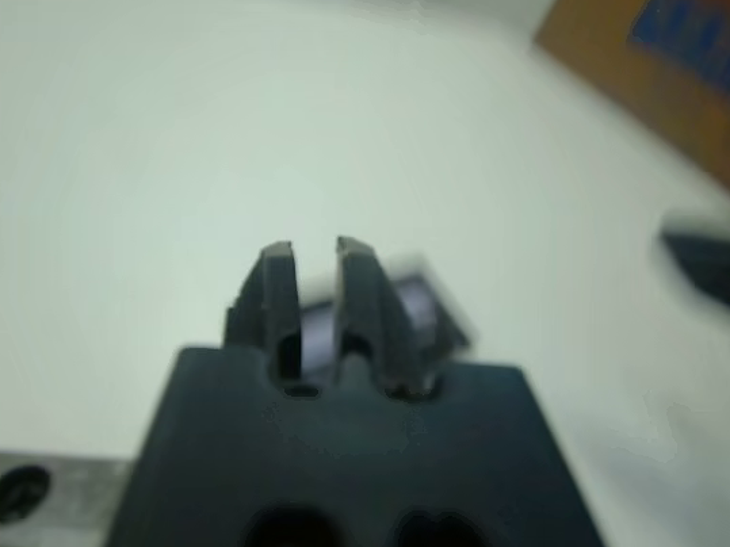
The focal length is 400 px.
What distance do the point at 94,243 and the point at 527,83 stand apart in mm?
701

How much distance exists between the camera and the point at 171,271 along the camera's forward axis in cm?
20.3

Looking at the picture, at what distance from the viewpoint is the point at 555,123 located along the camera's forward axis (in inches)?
23.60

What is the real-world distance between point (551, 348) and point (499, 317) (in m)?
0.04

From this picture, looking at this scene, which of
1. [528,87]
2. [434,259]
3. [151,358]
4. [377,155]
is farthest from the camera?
[528,87]

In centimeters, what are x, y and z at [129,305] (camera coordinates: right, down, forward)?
(-11.4, 1.5, 18.3)

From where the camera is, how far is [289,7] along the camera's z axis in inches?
20.29

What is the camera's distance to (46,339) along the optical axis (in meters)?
0.16

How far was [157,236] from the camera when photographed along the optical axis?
0.701ft

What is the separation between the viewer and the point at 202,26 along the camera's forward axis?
390mm

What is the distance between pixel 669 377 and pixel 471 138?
0.29 meters

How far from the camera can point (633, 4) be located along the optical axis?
77.43 inches

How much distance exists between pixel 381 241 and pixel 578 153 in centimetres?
40.1

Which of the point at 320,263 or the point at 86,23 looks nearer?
the point at 320,263

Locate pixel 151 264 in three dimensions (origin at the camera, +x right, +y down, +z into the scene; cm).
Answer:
(-11.3, -0.5, 20.1)

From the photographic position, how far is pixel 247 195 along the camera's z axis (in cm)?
26.1

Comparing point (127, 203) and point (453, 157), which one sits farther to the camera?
point (453, 157)

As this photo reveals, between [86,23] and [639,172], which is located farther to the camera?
[639,172]

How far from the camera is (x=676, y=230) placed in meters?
0.21

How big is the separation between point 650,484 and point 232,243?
27.6 centimetres

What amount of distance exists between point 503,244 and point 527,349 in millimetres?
104

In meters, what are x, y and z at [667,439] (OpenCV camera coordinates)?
(0.190, 0.105, 0.263)

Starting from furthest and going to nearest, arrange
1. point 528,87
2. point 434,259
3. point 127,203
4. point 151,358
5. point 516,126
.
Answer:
1. point 528,87
2. point 516,126
3. point 434,259
4. point 127,203
5. point 151,358
